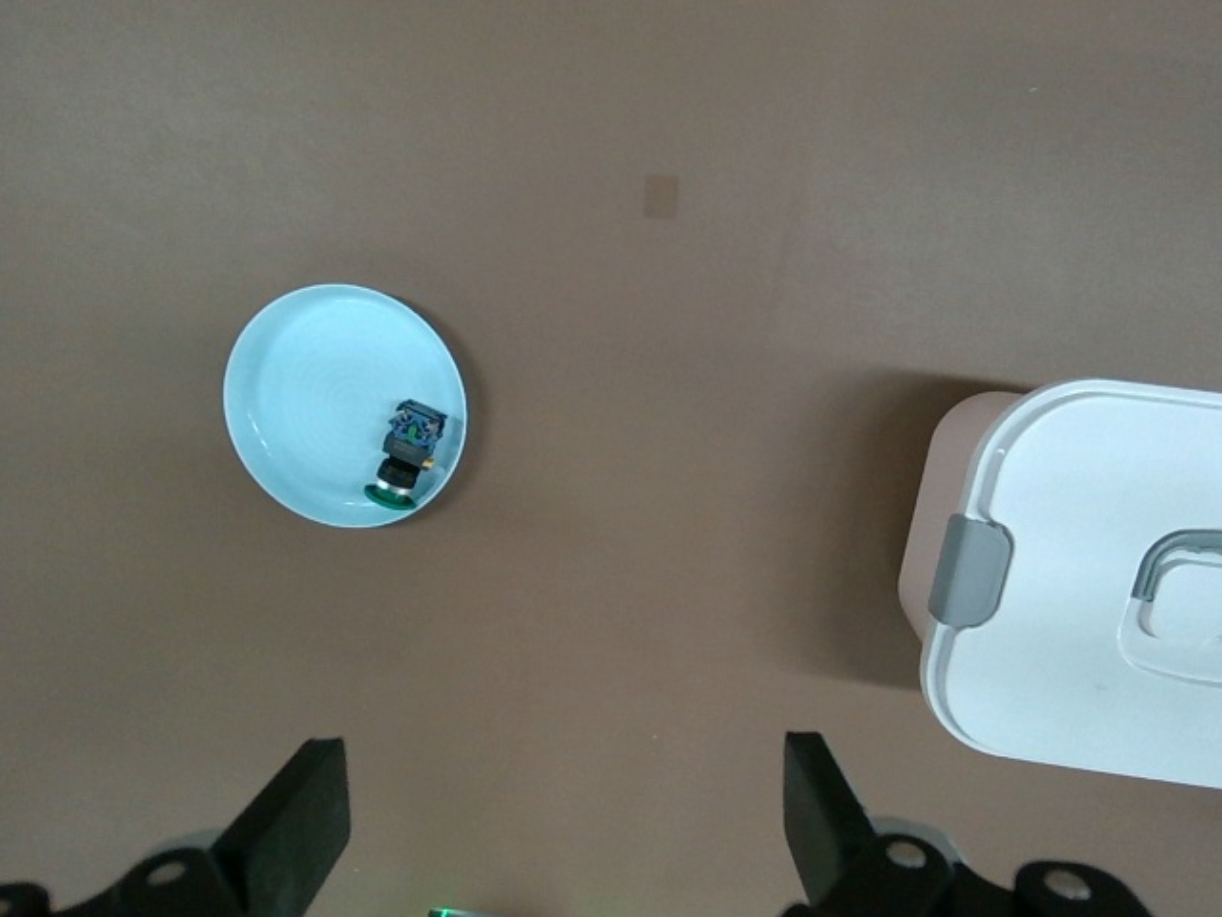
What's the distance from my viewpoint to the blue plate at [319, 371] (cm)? I'd say 56.1 centimeters.
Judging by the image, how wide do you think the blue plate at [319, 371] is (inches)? Looks like 7.3 inches.
